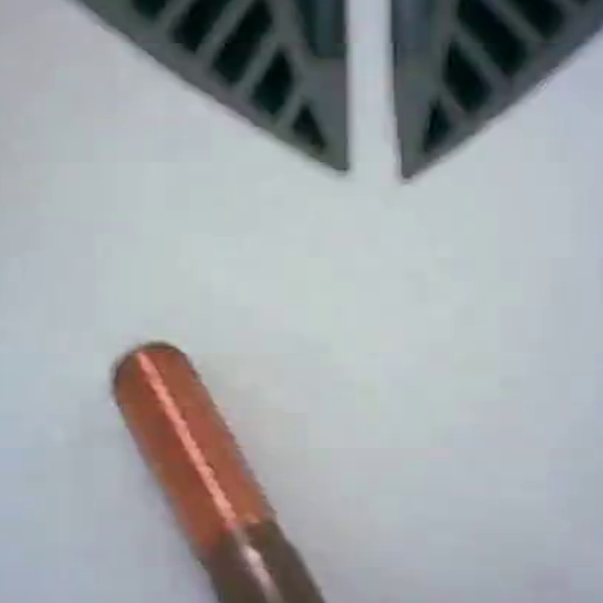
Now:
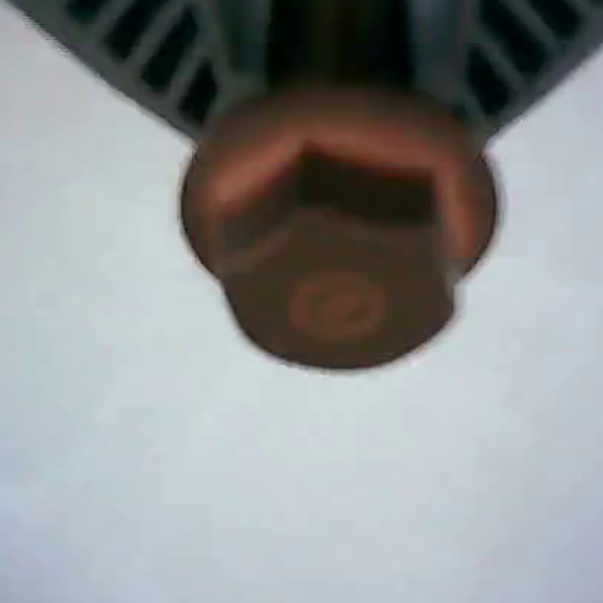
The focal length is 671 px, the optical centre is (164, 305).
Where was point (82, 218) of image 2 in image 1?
out of view
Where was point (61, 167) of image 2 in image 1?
out of view
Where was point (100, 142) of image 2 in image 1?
out of view
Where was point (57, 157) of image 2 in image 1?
out of view
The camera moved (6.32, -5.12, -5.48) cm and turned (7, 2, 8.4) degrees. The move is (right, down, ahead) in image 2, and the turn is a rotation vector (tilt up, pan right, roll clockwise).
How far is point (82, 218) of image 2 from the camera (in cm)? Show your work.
Same point in image 1: out of view, so can't triangulate
Depth by eye ≈ 22.2 cm
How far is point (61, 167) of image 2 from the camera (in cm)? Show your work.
Same point in image 1: out of view, so can't triangulate
Depth by eye ≈ 21.7 cm
